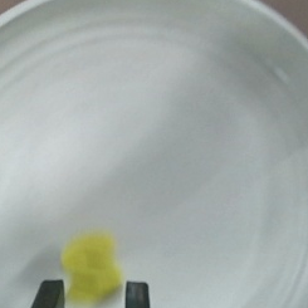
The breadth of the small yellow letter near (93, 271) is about 2.3 cm.
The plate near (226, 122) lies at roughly 20.9 cm from the camera.
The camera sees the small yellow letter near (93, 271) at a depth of 19.8 cm.
